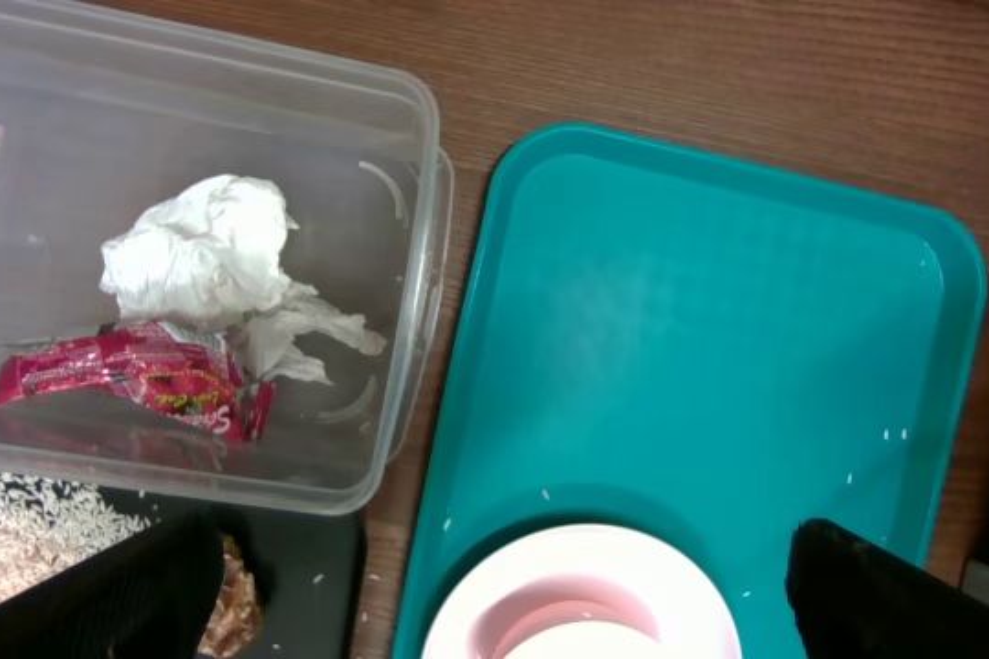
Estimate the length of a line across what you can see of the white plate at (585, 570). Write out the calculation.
True size ≈ 15.3 cm
Opposite edges: (453, 592), (717, 592)
Size in pixels = 717 - 453 = 264 px
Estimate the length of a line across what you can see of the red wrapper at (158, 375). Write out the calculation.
True size ≈ 12.3 cm
Opposite edges: (18, 355), (272, 392)
Size in pixels = sqrt((272 - 18)^2 + (392 - 355)^2) = 257 px
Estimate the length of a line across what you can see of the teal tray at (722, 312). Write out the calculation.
True size ≈ 30.6 cm
Opposite edges: (448, 381), (939, 494)
Size in pixels = sqrt((939 - 448)^2 + (494 - 381)^2) = 504 px
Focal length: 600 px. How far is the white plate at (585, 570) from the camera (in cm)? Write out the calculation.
Distance = focal length * true size / size in pixels = 600 * 15.3 / 264 = 34.8 cm
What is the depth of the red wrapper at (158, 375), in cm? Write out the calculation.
Distance = focal length * true size / size in pixels = 600 * 12.3 / 257 = 28.7 cm
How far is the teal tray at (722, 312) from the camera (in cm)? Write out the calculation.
Distance = focal length * true size / size in pixels = 600 * 30.6 / 504 = 36.4 cm
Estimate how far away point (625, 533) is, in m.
0.345
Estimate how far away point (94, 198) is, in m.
0.328
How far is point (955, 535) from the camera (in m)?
0.375
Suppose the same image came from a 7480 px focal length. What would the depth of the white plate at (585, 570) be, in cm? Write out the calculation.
Distance = focal length * true size / size in pixels = 7480 * 15.3 / 264 = 433.5 cm
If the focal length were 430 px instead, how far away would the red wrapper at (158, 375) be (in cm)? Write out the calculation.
Distance = focal length * true size / size in pixels = 430 * 12.3 / 257 = 20.6 cm
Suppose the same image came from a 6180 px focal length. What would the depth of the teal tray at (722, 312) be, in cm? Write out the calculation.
Distance = focal length * true size / size in pixels = 6180 * 30.6 / 504 = 375.2 cm
